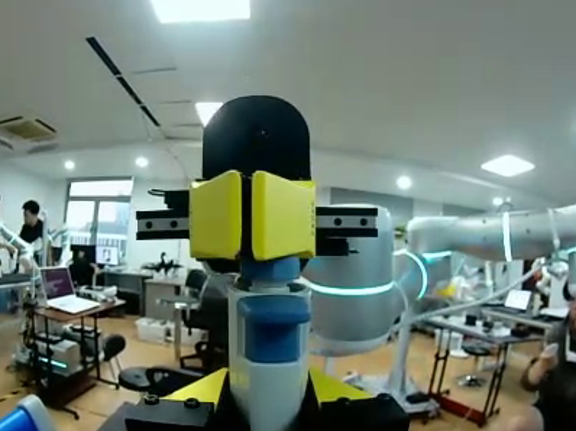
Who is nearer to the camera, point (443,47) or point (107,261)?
Point (443,47).

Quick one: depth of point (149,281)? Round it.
363 cm.

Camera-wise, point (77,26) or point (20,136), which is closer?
Point (77,26).

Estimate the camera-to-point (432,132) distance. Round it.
313 cm.

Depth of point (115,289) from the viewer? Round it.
205 cm.

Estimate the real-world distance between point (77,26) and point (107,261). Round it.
461 cm.

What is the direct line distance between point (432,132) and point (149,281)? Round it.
389 cm.

